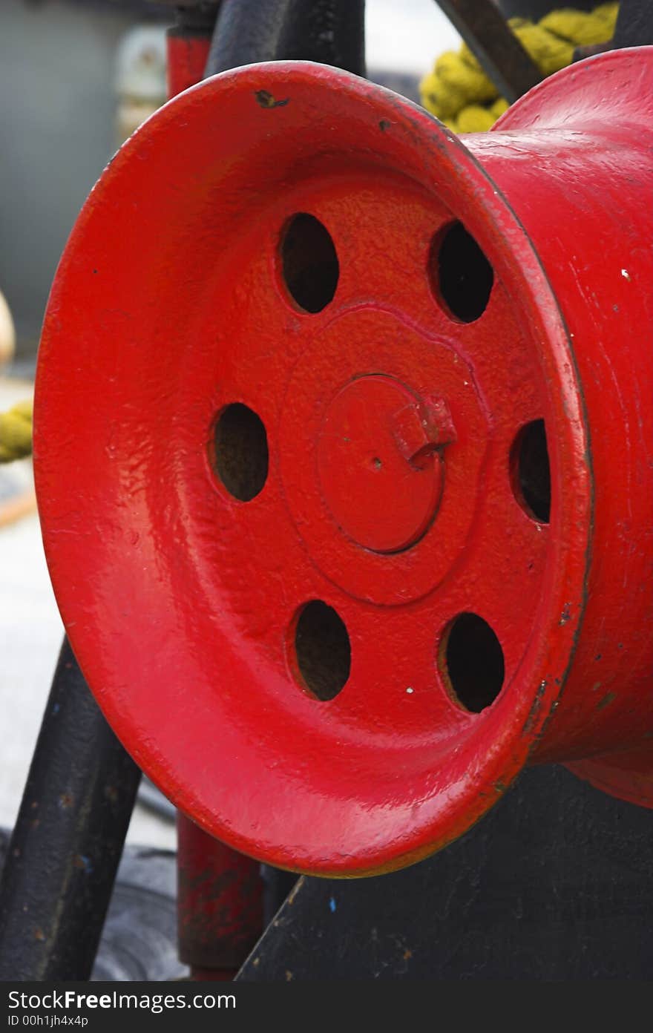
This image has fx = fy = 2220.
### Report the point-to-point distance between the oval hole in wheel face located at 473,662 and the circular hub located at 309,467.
0.143 m

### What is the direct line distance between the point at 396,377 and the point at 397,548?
0.083 m

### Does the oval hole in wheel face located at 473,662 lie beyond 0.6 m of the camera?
yes

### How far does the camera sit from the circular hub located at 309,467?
1.104 m

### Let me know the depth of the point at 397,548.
1.071 m

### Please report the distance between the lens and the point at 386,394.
1.054 m

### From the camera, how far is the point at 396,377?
1.055 m

